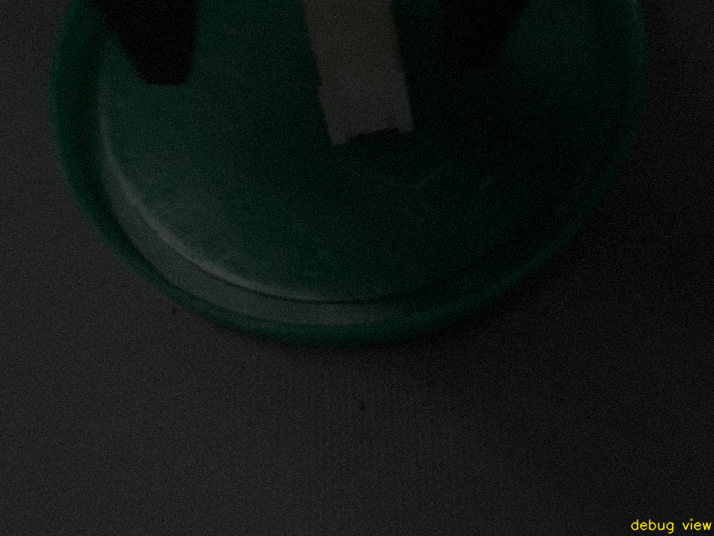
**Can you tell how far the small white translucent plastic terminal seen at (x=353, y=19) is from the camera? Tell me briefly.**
Close to 5.2 inches.

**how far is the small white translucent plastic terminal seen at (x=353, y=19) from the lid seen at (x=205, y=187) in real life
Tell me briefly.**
Straight line: 1.3 inches.

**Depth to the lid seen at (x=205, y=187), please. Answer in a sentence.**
Its depth is about 5.7 inches.

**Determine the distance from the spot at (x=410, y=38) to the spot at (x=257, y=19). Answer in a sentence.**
I get 1.0 inches.

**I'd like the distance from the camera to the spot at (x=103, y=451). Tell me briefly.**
5.4 inches from the camera.

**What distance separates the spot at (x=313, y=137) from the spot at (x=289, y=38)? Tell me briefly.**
Best guess: 0.7 inches.

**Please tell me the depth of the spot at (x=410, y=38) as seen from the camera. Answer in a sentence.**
Its depth is about 5.8 inches.

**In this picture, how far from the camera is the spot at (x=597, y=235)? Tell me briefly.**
Somewhere near 5.6 inches.

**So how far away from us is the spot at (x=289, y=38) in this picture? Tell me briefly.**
Close to 6.0 inches.

